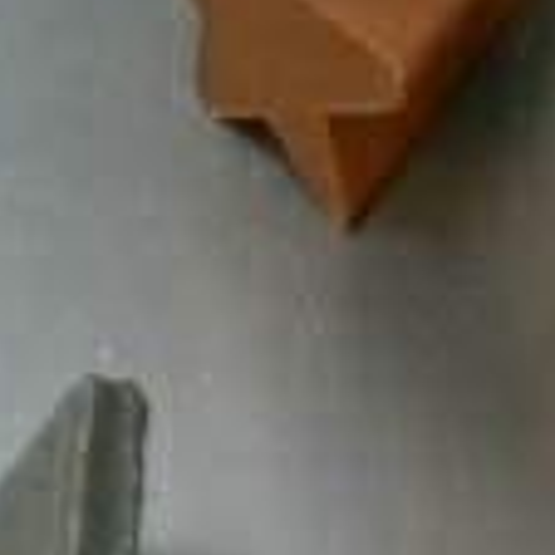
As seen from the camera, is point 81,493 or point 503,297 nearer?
point 81,493

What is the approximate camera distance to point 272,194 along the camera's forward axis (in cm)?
13.5

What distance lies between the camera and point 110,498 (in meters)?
0.075

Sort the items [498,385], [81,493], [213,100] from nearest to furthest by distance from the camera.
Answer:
[81,493], [498,385], [213,100]

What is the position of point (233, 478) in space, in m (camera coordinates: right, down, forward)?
(-0.006, 0.021, 0.113)

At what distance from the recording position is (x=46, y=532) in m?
0.076

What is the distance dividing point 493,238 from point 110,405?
0.073m

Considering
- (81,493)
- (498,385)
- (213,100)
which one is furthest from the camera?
(213,100)

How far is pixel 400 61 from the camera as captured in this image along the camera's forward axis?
9.9cm

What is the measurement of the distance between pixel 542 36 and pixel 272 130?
0.185ft

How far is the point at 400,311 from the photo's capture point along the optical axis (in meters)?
0.123

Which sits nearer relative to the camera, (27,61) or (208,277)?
(208,277)

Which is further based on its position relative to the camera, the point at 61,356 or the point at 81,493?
the point at 61,356

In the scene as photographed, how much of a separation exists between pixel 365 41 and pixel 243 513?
5.2 cm

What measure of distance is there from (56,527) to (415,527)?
0.171 ft

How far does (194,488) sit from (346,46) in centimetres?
5.1

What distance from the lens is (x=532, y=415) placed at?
0.372 feet

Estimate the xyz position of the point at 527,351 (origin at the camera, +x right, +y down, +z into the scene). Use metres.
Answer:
(0.039, 0.009, 0.118)

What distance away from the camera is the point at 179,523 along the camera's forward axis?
0.366 feet

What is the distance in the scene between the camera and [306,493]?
111 mm

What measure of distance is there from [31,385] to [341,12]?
0.204 ft

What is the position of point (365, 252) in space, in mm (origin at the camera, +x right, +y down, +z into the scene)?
(15, -3, 128)

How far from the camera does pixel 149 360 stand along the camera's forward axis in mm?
122
